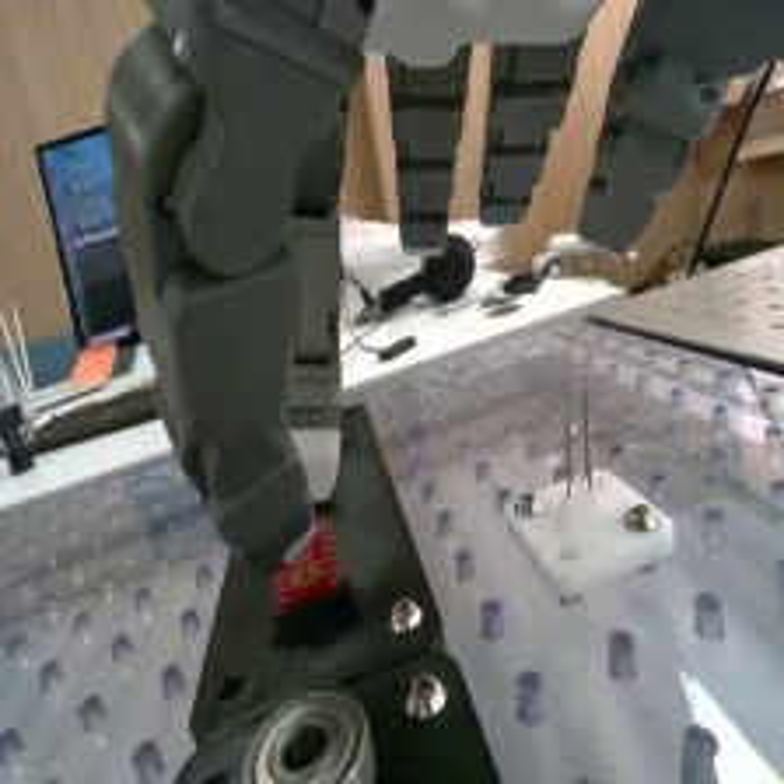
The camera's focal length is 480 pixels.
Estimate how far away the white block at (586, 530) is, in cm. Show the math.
Real size ≈ 3.8 cm
Edge pixels: (528, 554), (648, 505)
Size in the image = √((648 - 528)² + (554 - 505)²) = 130 px
Depth = focal length × real size / size in the image = 480 × 3.8 / 130 = 14.0 cm
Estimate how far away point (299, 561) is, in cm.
14.3
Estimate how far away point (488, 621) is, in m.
0.137
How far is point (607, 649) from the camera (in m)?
0.119
